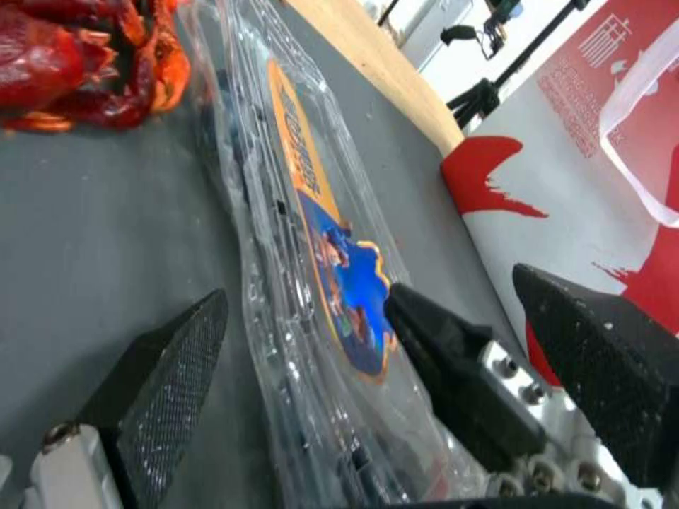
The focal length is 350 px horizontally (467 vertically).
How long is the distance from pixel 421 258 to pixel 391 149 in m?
0.114

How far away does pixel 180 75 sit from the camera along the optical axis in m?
0.164

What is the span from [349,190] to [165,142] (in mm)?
142

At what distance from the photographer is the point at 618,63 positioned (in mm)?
353

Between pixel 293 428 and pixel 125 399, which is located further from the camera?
pixel 293 428

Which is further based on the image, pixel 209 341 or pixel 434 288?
pixel 434 288

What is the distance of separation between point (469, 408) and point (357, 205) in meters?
0.165

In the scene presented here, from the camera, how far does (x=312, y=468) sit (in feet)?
0.427

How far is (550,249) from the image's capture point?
0.384 meters

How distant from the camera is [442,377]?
0.417 feet

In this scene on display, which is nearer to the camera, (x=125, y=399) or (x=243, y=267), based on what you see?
(x=125, y=399)

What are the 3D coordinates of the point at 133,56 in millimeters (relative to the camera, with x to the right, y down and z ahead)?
(-83, -62, 139)

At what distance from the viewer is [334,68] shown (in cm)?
36.1

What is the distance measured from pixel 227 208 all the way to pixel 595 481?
0.160 metres

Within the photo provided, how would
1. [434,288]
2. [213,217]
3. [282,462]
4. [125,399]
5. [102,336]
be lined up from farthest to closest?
[434,288]
[213,217]
[282,462]
[102,336]
[125,399]

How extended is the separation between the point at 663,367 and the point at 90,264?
15.5 centimetres

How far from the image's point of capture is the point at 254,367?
0.143m

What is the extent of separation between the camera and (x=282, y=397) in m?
0.138

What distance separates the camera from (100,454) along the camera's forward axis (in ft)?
0.221

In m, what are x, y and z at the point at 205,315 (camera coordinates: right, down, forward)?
(-0.040, 0.013, 0.106)

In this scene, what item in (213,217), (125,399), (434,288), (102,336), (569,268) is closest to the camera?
(125,399)

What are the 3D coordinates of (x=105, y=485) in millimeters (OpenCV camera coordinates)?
(-44, 32, 65)

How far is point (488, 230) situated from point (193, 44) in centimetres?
36.9
